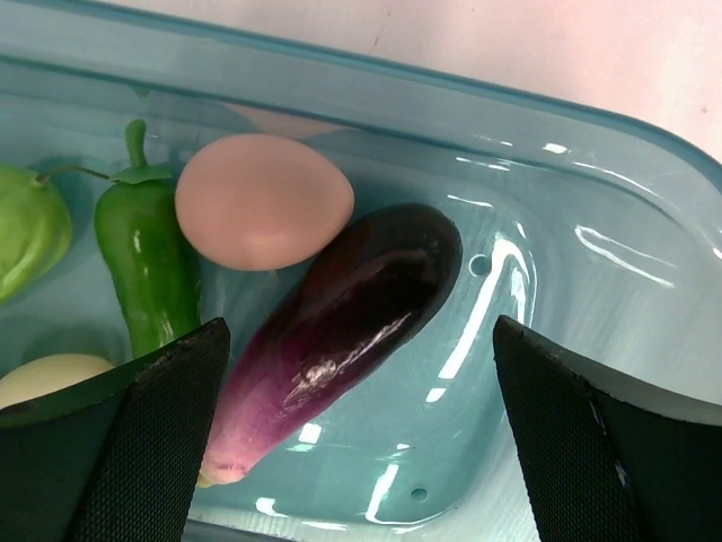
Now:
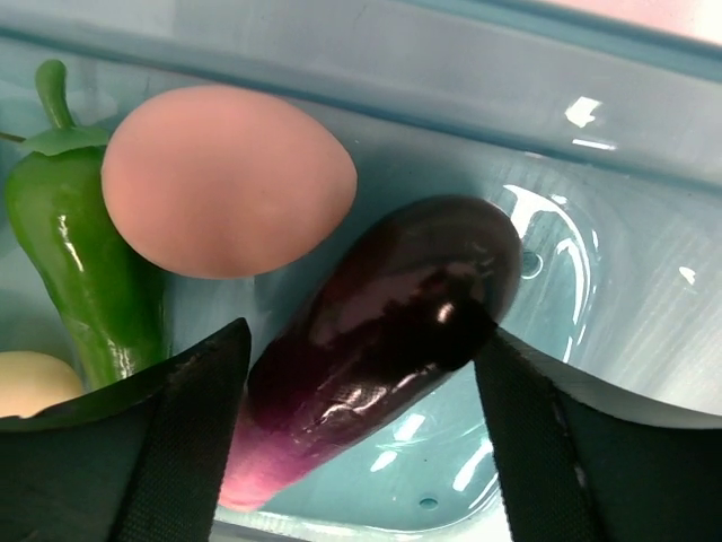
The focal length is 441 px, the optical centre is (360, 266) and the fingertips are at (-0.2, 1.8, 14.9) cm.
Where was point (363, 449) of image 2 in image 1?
[358, 441]
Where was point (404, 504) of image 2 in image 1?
[397, 495]
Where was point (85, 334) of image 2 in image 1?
[141, 324]
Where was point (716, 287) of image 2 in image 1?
[633, 272]
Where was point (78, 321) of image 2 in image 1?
[139, 311]
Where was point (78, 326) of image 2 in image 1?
[138, 316]
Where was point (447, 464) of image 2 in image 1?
[433, 452]
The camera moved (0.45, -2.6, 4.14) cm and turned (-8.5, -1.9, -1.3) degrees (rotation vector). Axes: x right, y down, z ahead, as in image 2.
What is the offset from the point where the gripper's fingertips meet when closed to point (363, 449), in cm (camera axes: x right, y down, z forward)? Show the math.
Match in image 1: (358, 441)
Lens distortion: small
Corrected for the turn = (358, 441) rotated by (8.5, 1.9, 1.3) degrees = (369, 369)
Disparity in y = 369 - 449 = -80 px
Pixels from centre = 369 - 266 = 103 px
Depth = (focal length × move down - pixels from centre × move ahead) / disparity = (441 × (-2.6) - 103 × 4.14) / (-80) = (-1146.6 - 426.42) / (-80) = -1573.02 / (-80) = 19.7 cm
Right of the camera = (x - centre x) × depth / focal length = (363 - 360) × 19.7 / 441 = 0.1 cm
Down from the camera = (y - centre y) × depth / focal length = (449 - 266) × 19.7 / 441 = 8.2 cm
Offset = (right, down, depth) - fingertips = (0.1, 8.2, 19.7) - (-0.2, 1.8, 14.9) = (0.3, 6.4, 4.8) cm
Between the fingers? no
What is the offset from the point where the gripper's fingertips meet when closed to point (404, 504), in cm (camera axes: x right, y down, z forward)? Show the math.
Match in image 1: (397, 495)
Lens distortion: small
Corrected for the turn = (397, 495) rotated by (8.5, 1.9, 1.3) degrees = (405, 419)
Disparity in y = 419 - 504 = -85 px
Pixels from centre = 419 - 266 = 153 px
Depth = (focal length × move down - pixels from centre × move ahead) / disparity = (441 × (-2.6) - 153 × 4.14) / (-85) = (-1146.6 - 633.42) / (-85) = -1780.02 / (-85) = 20.9 cm
Right of the camera ≈ 2.1 cm
Down from the camera ≈ 11.5 cm
Offset = (right, down, depth) - fingertips = (2.1, 11.5, 20.9) - (-0.2, 1.8, 14.9) = (2.3, 9.7, 6.0) cm
Between the fingers? no
